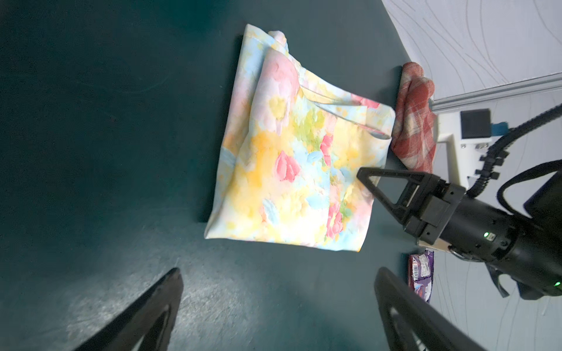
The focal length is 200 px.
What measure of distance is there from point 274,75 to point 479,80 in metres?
0.74

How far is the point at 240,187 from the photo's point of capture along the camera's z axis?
0.16m

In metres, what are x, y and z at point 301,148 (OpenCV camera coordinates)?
(0.024, -0.022, 0.211)

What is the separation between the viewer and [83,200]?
0.12 meters

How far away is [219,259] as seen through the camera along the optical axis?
6.91 inches

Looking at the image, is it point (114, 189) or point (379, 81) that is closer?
point (114, 189)

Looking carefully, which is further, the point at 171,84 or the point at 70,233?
the point at 171,84

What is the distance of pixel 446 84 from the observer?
626 millimetres

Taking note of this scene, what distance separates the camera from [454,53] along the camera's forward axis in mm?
521

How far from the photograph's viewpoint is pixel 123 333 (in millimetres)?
60

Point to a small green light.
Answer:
(557, 284)

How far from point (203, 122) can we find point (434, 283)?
0.78m

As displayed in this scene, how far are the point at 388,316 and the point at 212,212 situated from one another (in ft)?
0.42

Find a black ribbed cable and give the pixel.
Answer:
(492, 155)

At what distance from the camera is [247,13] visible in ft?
0.66

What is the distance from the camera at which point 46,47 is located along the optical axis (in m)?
0.11

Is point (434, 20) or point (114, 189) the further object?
point (434, 20)

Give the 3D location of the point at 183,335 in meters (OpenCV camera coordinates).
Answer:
(-0.075, 0.123, 0.156)

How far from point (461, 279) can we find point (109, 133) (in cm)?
82.3
